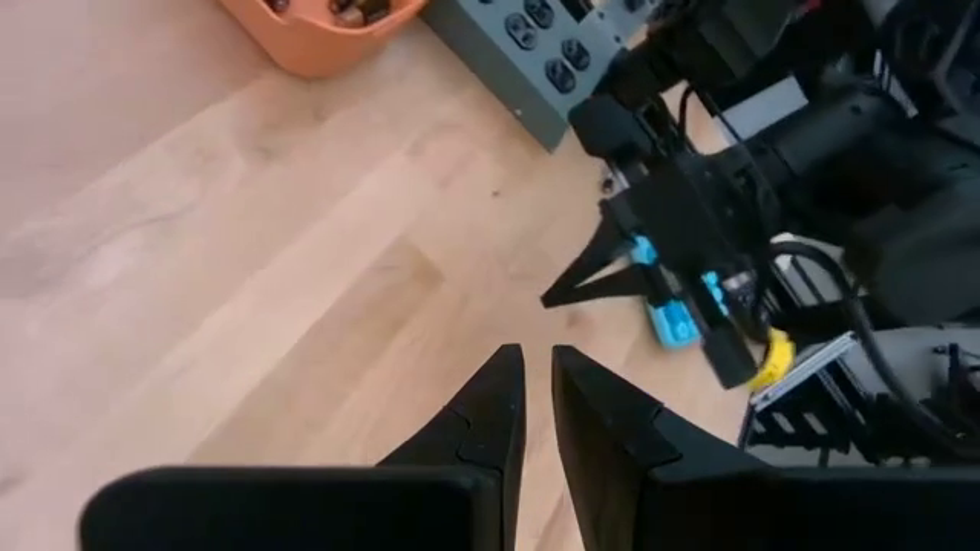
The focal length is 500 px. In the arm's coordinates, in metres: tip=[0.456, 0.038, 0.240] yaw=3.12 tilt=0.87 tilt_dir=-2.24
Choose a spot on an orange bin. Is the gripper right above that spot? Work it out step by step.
Orange bin: at (314, 48)
Spot straight below the gripper: (279, 410)
Gap right in the image: about -0.019 m (measured in the arm's xy plane; from this camera angle, the point appears right of the landing spot)
Gap up in the image: about 0.217 m
Image right, in the arm's axes = (cos(yaw), sin(yaw)) = (cos(3.12), sin(3.12)) = (-1.000, 0.022)
Image up, in the arm's axes = (-sin(yaw), cos(yaw)) = (-0.022, -1.000)
Move = gap right * image right + gap up * image up = -0.019 * (-1.000, 0.022) + 0.217 * (-0.022, -1.000) = (0.014, -0.217) m
Goal = tip + move = (0.456, 0.038) + (0.014, -0.217) = (0.470, -0.179) m
Distance to move = sqrt(0.014^2 + (-0.217)^2) = 0.217 m
Lined up (within 0.02 m)? 0.217 >= 0.02, so no
